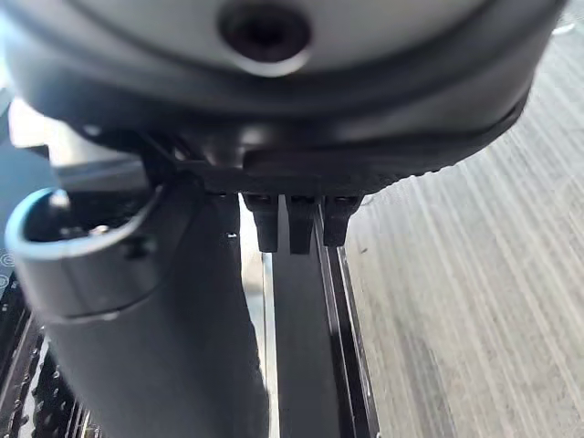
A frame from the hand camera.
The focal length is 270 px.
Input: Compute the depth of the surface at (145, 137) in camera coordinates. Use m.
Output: 0.052 metres
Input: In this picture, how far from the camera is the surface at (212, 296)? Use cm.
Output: 6.4 centimetres
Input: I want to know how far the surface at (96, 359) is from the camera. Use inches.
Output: 2.1 inches
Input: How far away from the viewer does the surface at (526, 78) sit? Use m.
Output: 0.049 metres
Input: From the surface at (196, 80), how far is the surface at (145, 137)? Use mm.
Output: 16 millimetres
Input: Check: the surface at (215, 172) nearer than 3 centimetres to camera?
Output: No
